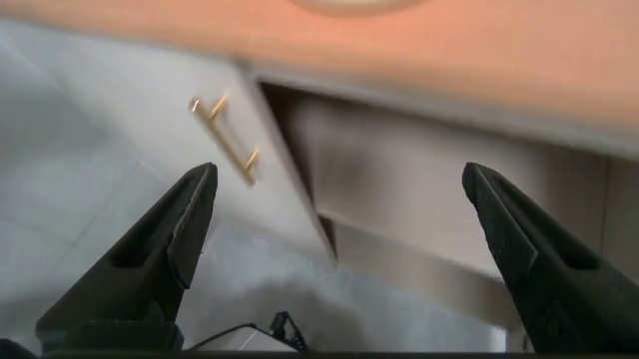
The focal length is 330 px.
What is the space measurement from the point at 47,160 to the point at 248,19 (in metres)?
0.54

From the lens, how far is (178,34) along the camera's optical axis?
0.24m

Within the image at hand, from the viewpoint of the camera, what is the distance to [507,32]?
0.584 feet

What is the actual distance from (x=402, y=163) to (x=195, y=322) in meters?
0.75

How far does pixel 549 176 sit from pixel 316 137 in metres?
0.37

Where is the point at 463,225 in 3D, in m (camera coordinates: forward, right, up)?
(0.463, 0.208, -0.067)

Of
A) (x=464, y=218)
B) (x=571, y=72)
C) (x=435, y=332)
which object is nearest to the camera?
(x=571, y=72)

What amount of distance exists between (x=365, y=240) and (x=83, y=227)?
1.955ft

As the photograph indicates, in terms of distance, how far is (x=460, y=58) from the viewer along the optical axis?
0.17m

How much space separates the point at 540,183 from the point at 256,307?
2.383ft

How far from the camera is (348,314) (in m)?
0.81

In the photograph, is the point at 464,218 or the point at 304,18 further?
the point at 464,218

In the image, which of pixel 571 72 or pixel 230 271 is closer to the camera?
pixel 571 72

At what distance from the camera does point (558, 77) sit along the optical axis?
15.8cm

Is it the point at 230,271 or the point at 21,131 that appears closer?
the point at 21,131

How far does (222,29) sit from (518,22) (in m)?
0.19

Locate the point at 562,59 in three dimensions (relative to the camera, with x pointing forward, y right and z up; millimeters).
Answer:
(162, 123, 60)

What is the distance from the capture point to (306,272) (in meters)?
0.87

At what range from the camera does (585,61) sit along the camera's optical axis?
0.16 metres

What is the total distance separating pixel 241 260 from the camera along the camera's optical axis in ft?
3.08

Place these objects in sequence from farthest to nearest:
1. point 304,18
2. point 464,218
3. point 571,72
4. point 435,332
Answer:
point 435,332, point 464,218, point 304,18, point 571,72

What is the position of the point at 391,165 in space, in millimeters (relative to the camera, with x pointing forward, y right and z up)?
(540, 122, 23)

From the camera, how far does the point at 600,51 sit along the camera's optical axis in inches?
6.28
